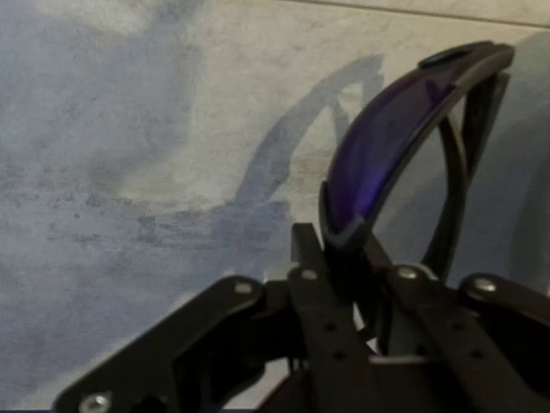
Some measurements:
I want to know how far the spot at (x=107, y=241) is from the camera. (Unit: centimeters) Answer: 22.5
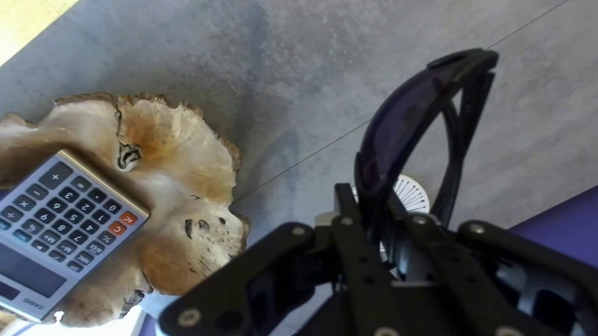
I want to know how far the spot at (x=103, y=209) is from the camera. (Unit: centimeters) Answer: 33.3
